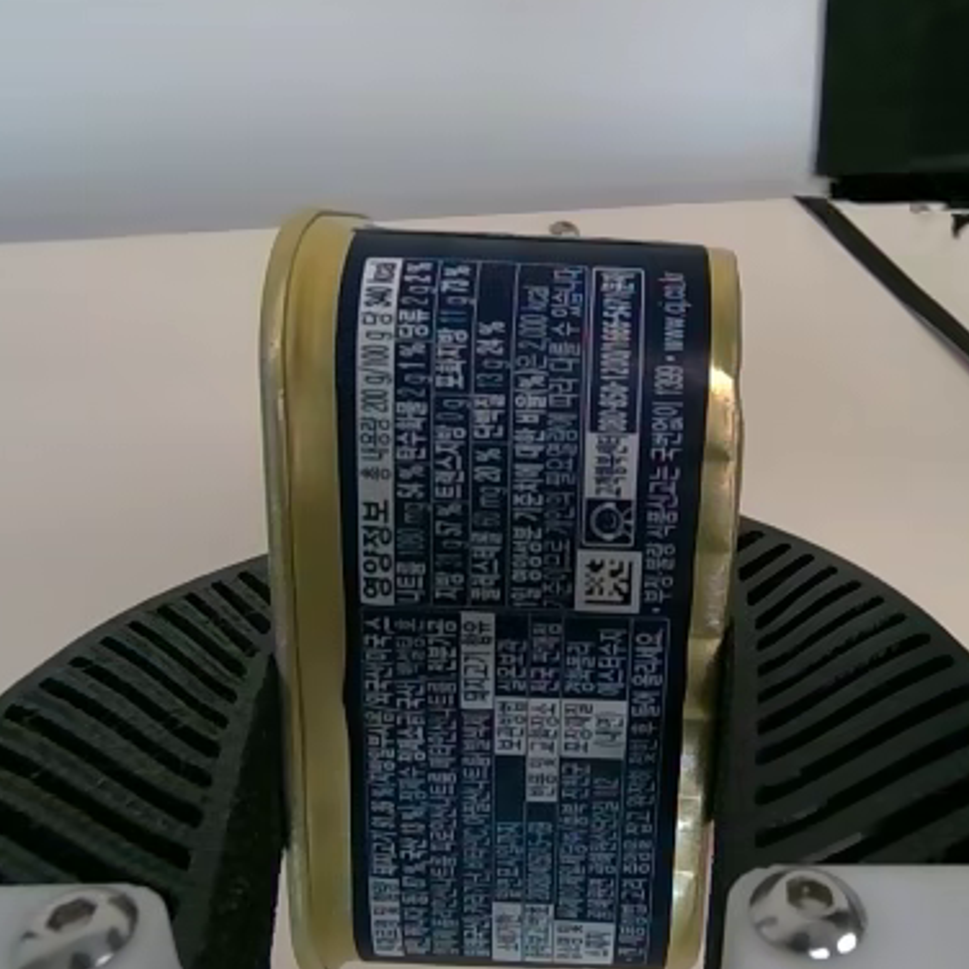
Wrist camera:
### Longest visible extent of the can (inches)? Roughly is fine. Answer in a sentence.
I'd guess 3 in.

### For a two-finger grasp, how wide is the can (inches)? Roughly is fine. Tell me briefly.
Around 2 in across.

